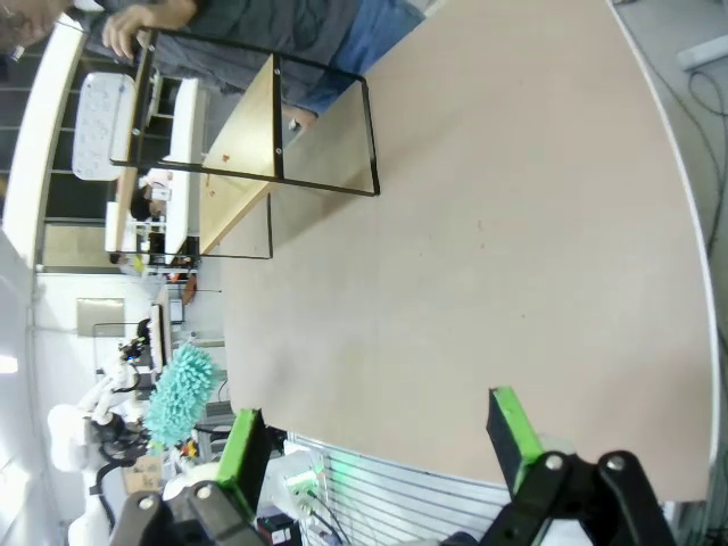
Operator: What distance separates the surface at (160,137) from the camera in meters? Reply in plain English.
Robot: 5.44 m, roughly.
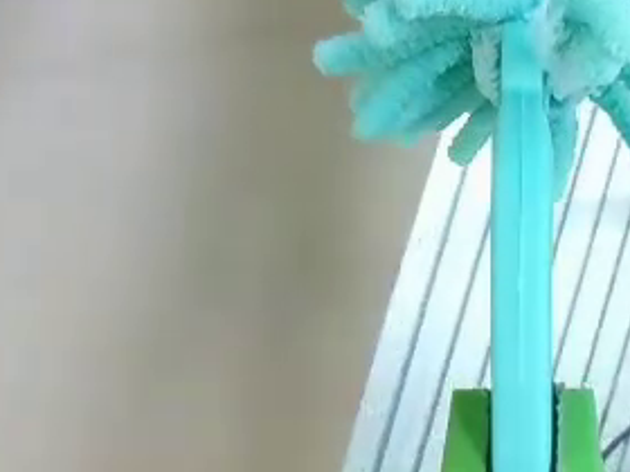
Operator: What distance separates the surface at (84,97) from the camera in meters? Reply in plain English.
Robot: 0.37 m, roughly.
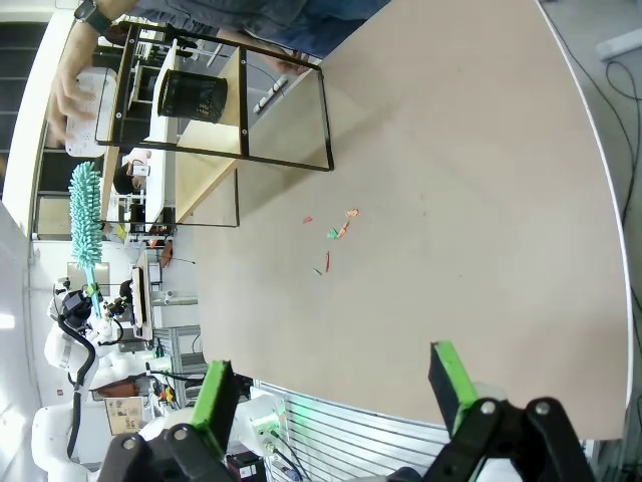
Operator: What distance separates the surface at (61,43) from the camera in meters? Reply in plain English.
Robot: 3.88 m, roughly.
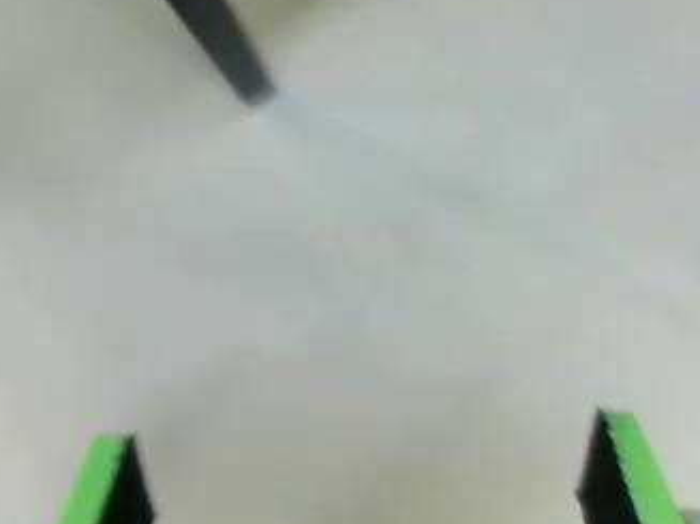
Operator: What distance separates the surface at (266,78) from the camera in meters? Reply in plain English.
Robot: 0.25 m, roughly.
